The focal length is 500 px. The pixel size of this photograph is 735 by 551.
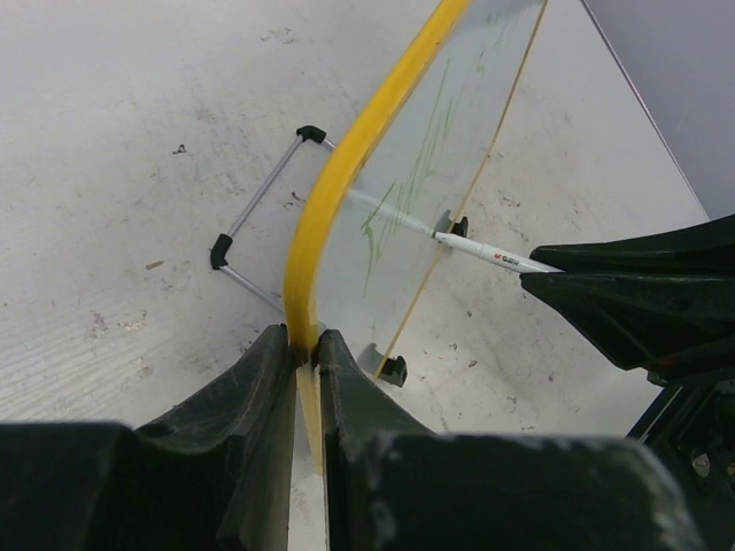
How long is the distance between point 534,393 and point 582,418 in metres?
0.066

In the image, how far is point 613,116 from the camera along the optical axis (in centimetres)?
69.4

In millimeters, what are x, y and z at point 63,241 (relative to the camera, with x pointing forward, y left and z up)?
(301, 195, 22)

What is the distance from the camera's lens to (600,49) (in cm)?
72.6

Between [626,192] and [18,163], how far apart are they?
25.84 inches

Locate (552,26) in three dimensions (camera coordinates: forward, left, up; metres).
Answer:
(0.679, -0.243, 0.328)

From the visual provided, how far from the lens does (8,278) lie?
280mm

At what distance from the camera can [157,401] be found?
30.5 centimetres

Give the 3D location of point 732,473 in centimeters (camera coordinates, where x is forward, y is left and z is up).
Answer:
(59.6, -41.3, -22.6)

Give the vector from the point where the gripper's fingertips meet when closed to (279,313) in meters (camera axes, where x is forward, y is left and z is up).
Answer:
(0.216, 0.047, -0.010)

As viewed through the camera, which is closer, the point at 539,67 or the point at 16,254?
the point at 16,254

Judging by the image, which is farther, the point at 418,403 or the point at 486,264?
the point at 486,264

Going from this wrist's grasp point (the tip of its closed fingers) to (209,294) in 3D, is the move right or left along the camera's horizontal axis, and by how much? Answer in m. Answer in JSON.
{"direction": "left", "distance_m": 0.093}

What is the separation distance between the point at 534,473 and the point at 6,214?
0.351 m

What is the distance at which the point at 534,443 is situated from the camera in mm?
34

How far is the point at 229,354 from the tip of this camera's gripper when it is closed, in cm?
20.8

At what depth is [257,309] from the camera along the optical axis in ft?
1.172

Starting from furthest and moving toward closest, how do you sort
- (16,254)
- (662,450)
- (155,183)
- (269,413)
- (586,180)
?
(586,180) → (662,450) → (155,183) → (16,254) → (269,413)

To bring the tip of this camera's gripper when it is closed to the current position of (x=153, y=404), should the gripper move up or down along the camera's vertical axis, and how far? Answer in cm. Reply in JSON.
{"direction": "down", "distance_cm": 6.3}

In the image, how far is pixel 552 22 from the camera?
68.3cm

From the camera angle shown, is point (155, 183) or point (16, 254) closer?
point (16, 254)

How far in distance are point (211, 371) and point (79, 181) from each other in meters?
0.155

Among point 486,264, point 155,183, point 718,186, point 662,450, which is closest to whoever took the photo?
point 155,183

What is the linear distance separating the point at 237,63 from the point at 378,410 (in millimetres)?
395

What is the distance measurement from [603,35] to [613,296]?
68.0 centimetres

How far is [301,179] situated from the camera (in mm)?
408

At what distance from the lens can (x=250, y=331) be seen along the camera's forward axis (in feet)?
1.149
